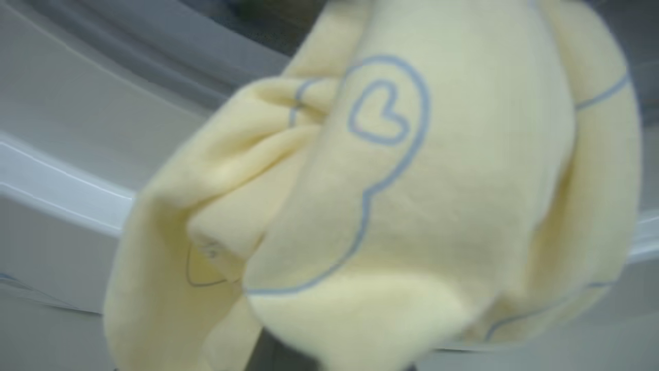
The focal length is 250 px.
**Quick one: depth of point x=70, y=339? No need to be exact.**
It's roughly 0.25 m from the lens.

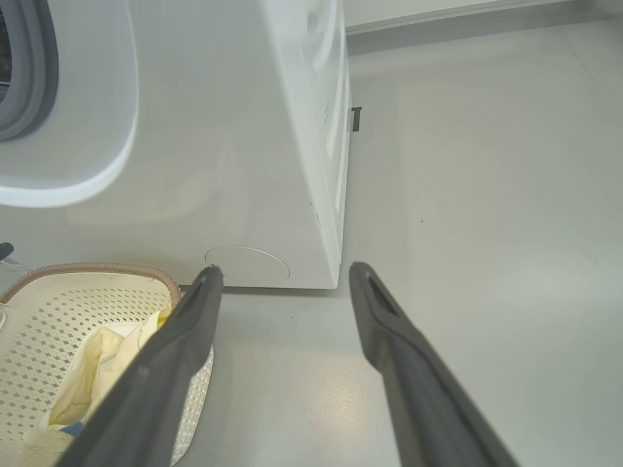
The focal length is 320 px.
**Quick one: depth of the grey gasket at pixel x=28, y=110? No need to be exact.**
It's roughly 0.24 m from the lens.

